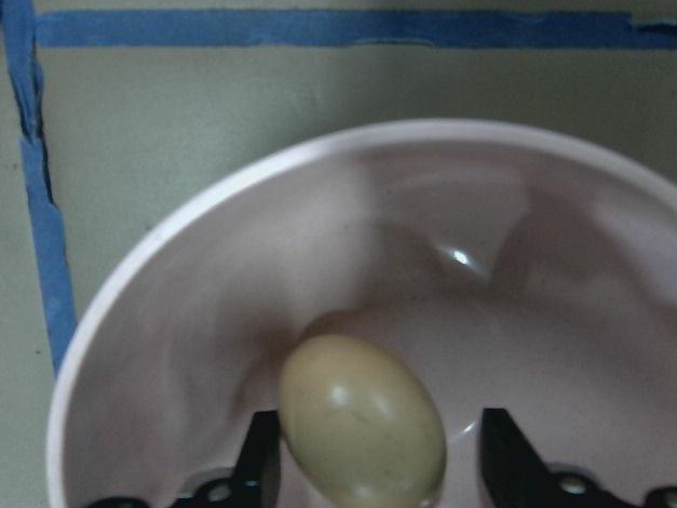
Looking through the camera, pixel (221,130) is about 6 inches away.
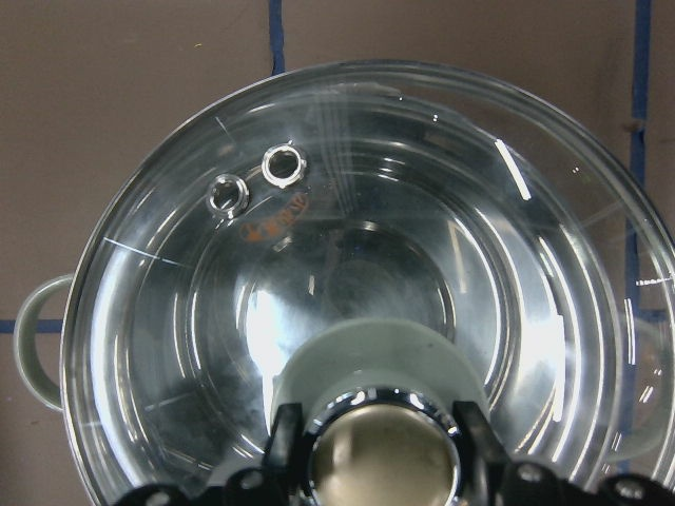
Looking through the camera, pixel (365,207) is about 11 inches away.
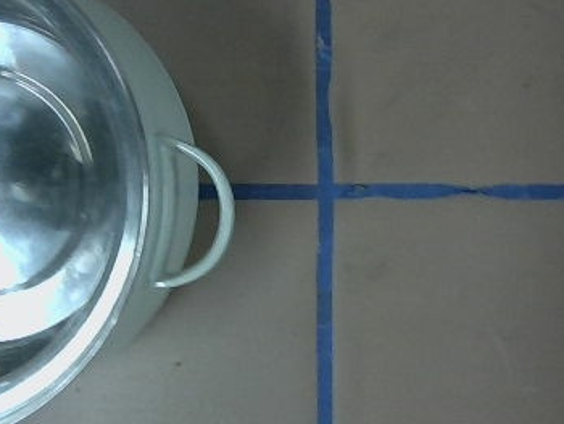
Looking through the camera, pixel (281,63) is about 18 inches away.
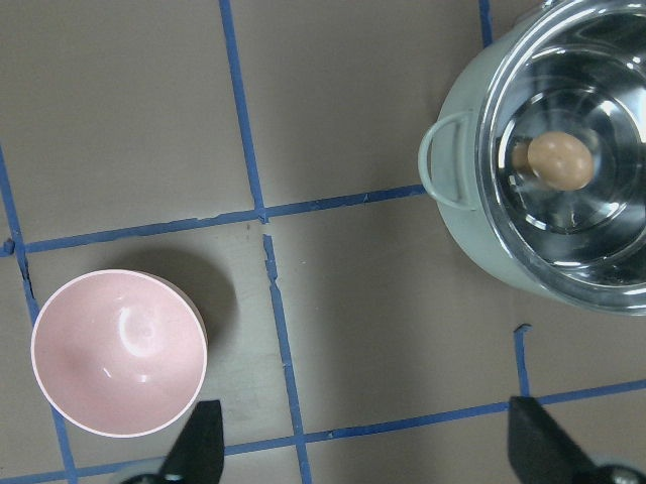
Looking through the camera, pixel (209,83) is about 18 inches away.
